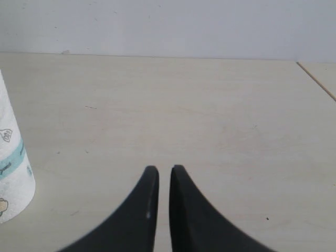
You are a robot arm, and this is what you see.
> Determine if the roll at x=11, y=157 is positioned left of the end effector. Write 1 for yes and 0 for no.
1
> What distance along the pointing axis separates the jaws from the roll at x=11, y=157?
Approximately 5.1 inches.
